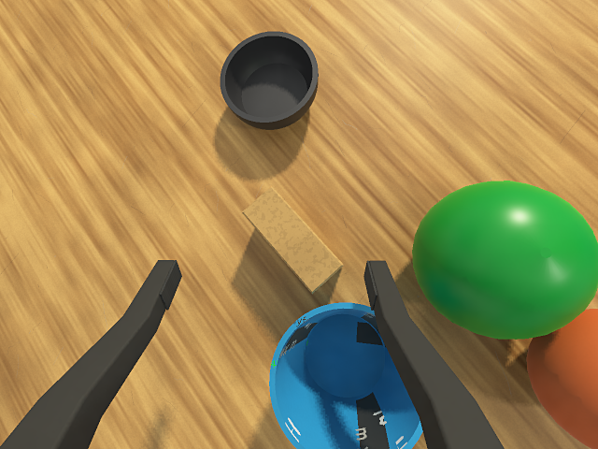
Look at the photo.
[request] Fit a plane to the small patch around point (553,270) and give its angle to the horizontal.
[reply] 10 deg
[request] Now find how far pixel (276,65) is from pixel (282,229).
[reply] 113 mm
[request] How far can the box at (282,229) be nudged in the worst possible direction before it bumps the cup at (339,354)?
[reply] 8 mm
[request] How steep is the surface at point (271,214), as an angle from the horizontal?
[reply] 0 deg
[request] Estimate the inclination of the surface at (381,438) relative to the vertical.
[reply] 10 deg
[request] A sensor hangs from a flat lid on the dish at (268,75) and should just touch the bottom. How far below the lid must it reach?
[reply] 17 mm
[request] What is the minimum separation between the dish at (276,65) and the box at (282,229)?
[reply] 39 mm
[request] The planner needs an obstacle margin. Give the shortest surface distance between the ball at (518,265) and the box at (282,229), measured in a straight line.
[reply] 31 mm
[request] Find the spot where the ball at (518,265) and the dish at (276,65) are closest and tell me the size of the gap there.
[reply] 86 mm
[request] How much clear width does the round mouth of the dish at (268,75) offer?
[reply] 51 mm
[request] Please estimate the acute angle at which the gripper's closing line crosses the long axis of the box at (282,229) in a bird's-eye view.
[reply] 48 deg
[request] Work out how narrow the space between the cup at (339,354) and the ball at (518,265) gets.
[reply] 18 mm
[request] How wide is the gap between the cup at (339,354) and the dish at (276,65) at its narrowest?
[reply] 102 mm
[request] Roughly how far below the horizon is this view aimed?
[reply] 78 deg
